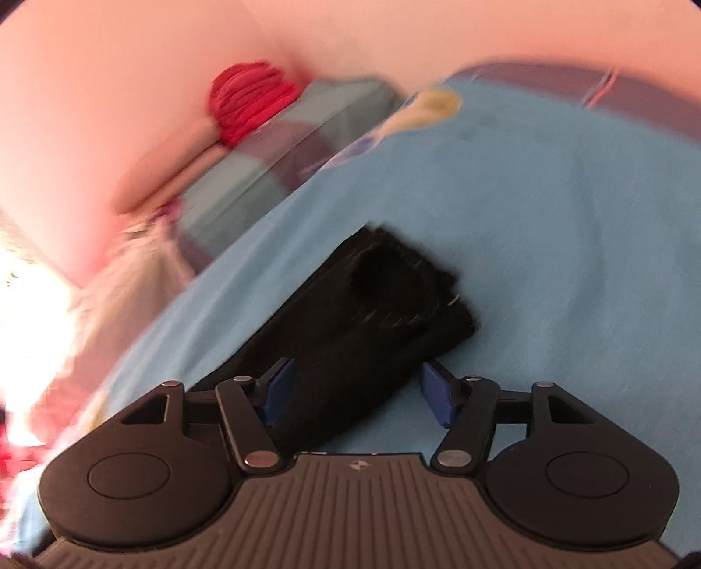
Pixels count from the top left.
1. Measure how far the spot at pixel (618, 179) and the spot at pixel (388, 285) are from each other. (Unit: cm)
Around 16.3 cm
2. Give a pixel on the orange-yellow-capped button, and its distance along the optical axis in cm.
Not in view
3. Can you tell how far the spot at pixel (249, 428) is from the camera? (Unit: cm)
Around 6.8 cm
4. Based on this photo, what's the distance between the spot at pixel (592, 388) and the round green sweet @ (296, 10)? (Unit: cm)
Round green sweet not found
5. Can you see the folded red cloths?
Yes
